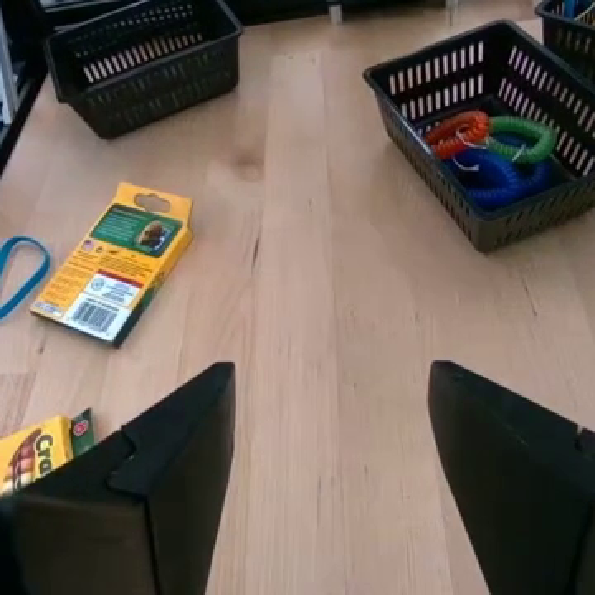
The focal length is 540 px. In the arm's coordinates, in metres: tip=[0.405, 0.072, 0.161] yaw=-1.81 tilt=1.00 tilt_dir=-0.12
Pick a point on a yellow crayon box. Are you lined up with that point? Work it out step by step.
Yellow crayon box: pixel (98, 295)
Going straight down, the gripper lands at: (378, 553)
Gap right in the image ≈ -0.165 m
Gap up in the image ≈ 0.155 m
Image right, in the arm's axes = (cos(yaw), sin(yaw)) = (cos(-1.81), sin(-1.81)) = (-0.237, -0.972)
Image up, in the arm's axes = (-sin(yaw), cos(yaw)) = (0.972, -0.237)
Move = gap right * image right + gap up * image up = -0.165 * (-0.237, -0.972) + 0.155 * (0.972, -0.237) = (0.190, 0.124) m
Goal = tip + move = (0.405, 0.072) + (0.190, 0.124) = (0.595, 0.196) m
Distance to move = sqrt(0.190^2 + 0.124^2) = 0.227 m
Lined up (within 0.02 m)? 0.227 >= 0.02, so no
